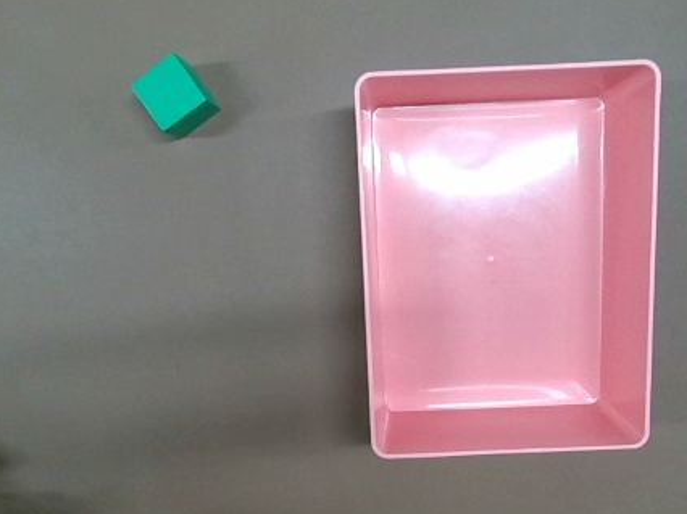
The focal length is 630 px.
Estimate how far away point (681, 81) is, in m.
0.574
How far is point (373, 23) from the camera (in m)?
0.568
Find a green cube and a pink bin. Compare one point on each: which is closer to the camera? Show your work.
Green cube: pixel (171, 92), depth ≈ 53.8 cm
Pink bin: pixel (508, 178), depth ≈ 59.3 cm
Depths: 53.8 < 59.3
Closer: green cube
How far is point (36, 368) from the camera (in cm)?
63.7
